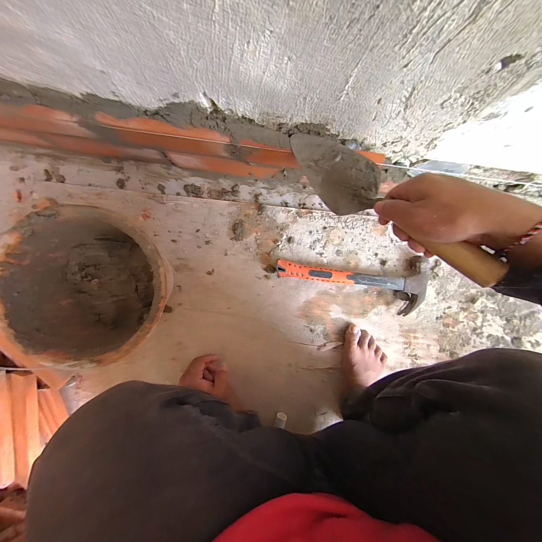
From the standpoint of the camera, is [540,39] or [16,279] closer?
[540,39]

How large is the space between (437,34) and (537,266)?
0.689ft

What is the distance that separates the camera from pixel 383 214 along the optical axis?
27.0 centimetres

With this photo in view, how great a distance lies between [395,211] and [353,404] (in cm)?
33.3

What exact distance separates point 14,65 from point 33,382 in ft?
1.804

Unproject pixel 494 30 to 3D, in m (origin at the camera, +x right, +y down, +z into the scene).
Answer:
(0.178, -0.191, 0.181)

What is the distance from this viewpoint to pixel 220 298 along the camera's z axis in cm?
50.8

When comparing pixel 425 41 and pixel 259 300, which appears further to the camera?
pixel 259 300

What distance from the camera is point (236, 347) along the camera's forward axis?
516mm

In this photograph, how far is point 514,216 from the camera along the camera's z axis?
19.1 centimetres

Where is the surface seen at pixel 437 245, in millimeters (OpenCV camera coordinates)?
(183, -28, 251)

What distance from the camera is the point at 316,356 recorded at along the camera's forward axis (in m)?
0.501

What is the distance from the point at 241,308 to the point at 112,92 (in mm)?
416

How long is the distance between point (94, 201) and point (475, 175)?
807 mm

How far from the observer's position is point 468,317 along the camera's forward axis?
1.617ft

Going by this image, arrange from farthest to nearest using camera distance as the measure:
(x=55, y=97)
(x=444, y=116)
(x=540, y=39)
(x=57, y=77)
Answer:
1. (x=55, y=97)
2. (x=57, y=77)
3. (x=444, y=116)
4. (x=540, y=39)

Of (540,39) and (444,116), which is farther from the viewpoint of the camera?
(444,116)

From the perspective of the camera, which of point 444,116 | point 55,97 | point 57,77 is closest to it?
point 444,116

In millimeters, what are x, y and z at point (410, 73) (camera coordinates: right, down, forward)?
(139, -197, 228)

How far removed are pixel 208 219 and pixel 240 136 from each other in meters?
0.191

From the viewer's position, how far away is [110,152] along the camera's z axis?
515 mm

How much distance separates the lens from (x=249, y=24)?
0.201 meters

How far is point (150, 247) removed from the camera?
0.338 m
